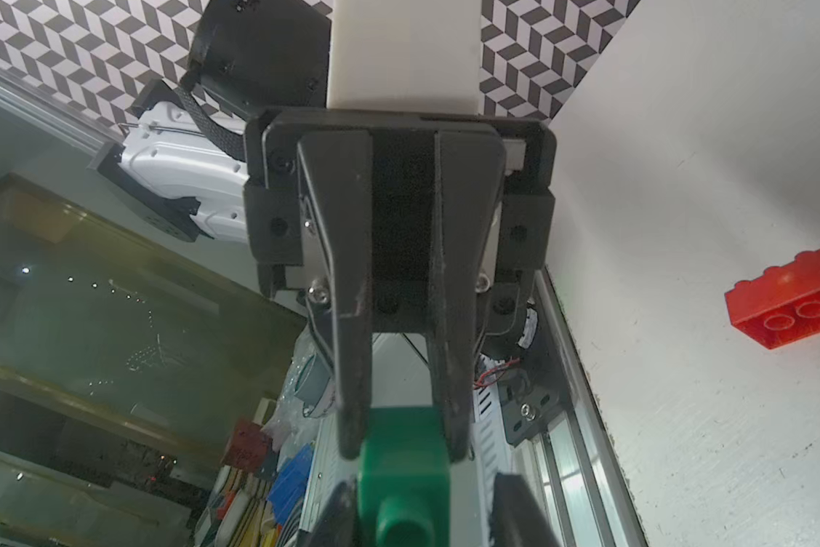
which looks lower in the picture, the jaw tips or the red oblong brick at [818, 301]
the jaw tips
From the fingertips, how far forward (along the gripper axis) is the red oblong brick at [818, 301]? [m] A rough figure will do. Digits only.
0.12
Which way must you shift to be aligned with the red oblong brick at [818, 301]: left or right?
right
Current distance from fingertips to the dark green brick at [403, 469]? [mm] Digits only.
19
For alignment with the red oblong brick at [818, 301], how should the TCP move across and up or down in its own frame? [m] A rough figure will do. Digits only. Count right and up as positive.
(0.19, -0.04)
